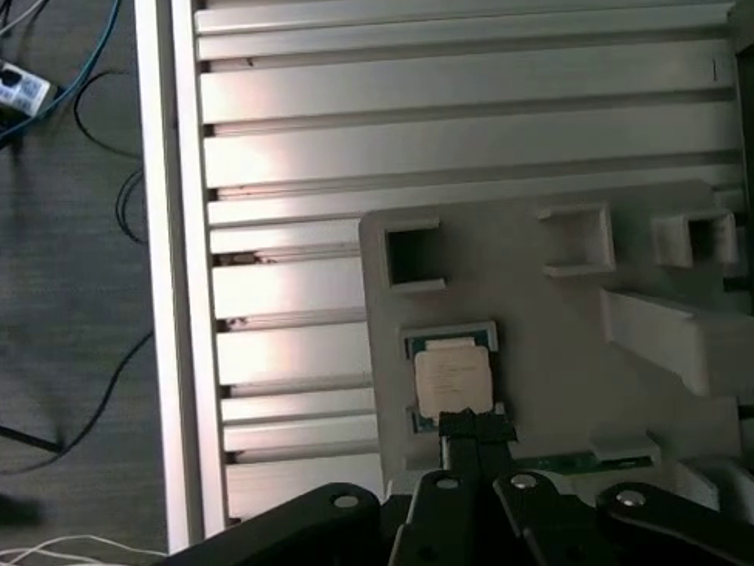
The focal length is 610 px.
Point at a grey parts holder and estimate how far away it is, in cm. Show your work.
Pixel: (523, 263)
Endpoints: (537, 200), (561, 454)
Size in pixels = √((561 − 537)² + (454 − 200)²) = 255 px
True size ≈ 15.3 cm
Distance = focal length × true size / size in pixels = 610 × 15.3 / 255 = 36.6 cm
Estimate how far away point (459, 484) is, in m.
0.110
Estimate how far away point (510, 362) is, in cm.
36.6
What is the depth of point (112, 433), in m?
1.165
